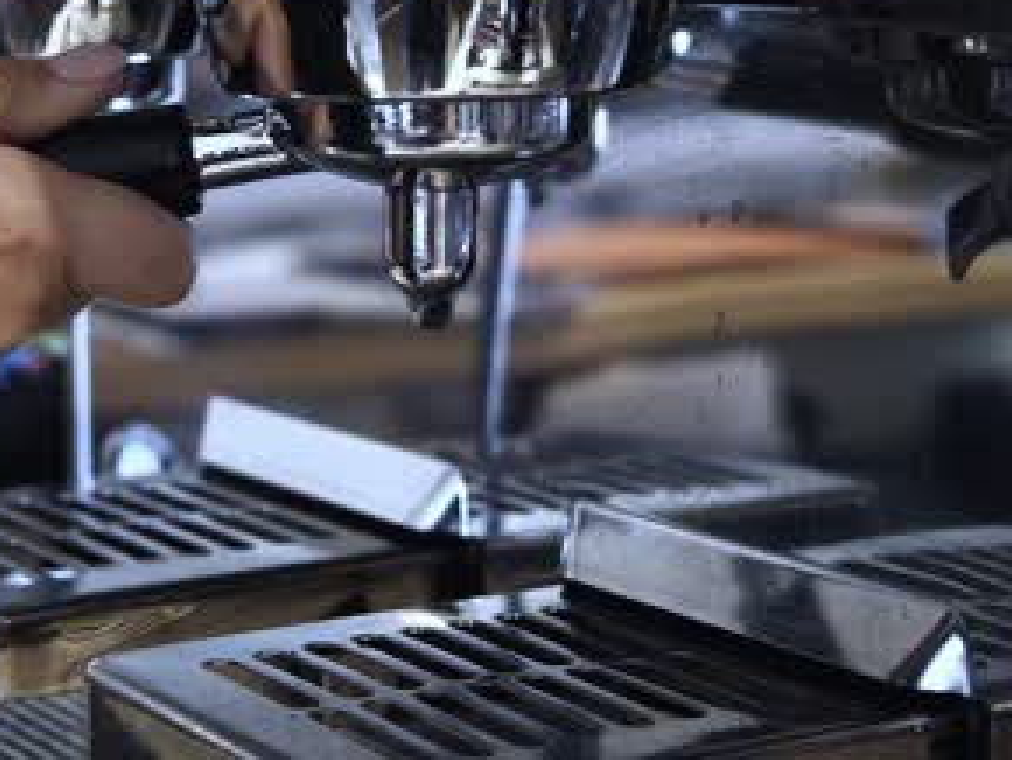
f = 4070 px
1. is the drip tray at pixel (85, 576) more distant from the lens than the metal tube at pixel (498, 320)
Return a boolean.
false
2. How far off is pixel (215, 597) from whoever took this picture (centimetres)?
88.2
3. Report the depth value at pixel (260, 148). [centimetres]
80.4
